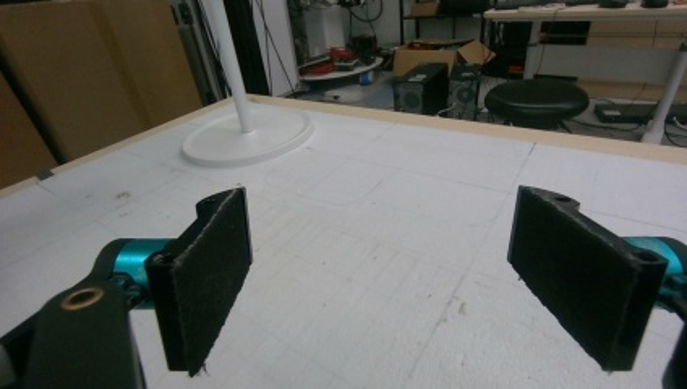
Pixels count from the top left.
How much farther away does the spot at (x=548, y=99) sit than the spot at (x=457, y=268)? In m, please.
0.83 m
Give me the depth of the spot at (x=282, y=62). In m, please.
2.68 m
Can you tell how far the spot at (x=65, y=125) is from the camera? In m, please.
1.58 m
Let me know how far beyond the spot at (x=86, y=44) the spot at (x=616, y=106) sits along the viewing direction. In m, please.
0.28 m
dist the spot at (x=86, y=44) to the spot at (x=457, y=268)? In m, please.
1.98 m
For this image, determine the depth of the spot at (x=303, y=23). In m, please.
3.40 m
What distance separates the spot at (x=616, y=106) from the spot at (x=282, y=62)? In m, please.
2.16 m
